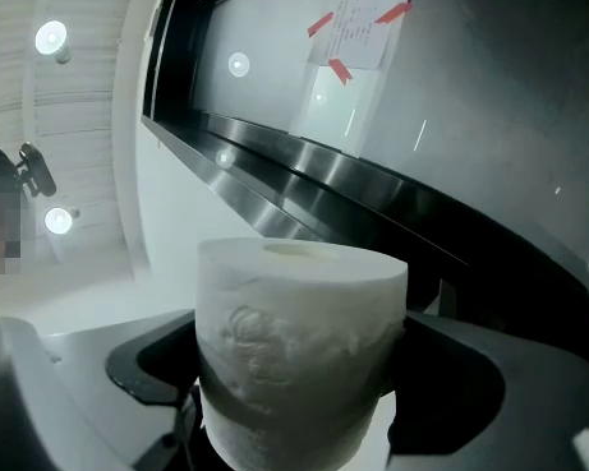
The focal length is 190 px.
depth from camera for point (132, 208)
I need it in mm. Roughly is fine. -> 3830 millimeters
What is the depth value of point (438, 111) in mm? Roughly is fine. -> 283 millimeters
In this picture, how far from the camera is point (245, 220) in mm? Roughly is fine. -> 405 millimeters
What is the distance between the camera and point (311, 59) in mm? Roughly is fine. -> 431 millimeters
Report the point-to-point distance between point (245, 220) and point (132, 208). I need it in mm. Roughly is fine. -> 5138 millimeters
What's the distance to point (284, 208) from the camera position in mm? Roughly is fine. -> 328 millimeters
